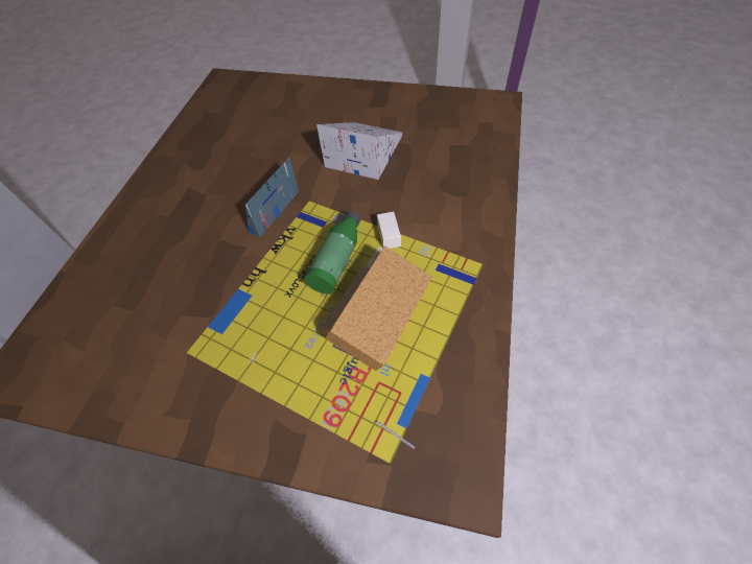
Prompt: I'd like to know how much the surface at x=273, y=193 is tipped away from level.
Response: Roughly 90°

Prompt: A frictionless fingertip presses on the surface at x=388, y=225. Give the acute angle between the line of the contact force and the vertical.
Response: Roughly 0°

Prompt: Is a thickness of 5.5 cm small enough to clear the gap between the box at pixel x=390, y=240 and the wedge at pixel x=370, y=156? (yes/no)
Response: Yes

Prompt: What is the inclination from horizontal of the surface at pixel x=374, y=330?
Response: Roughly 22°

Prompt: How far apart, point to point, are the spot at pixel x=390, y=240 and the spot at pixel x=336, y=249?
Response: Roughly 10.2 cm

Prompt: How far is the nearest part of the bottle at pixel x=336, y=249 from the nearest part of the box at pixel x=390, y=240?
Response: Roughly 3.0 cm

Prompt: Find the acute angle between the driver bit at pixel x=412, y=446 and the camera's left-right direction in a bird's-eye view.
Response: Roughly 35°

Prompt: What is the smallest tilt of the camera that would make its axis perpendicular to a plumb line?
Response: Roughly 57°

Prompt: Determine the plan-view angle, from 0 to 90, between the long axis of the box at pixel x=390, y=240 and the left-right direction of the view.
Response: Roughly 79°

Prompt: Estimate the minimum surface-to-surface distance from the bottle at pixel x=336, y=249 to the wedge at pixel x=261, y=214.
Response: Roughly 13.1 cm

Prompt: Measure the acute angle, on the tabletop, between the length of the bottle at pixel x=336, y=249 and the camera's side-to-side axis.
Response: Roughly 70°

